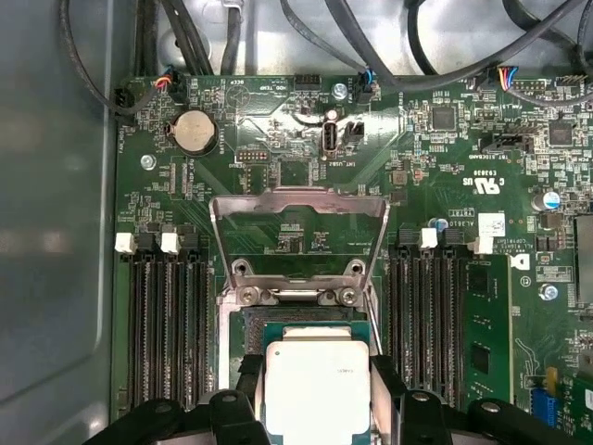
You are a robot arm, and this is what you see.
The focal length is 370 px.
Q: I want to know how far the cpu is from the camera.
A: 151 millimetres
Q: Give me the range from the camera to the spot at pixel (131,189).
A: 181 millimetres
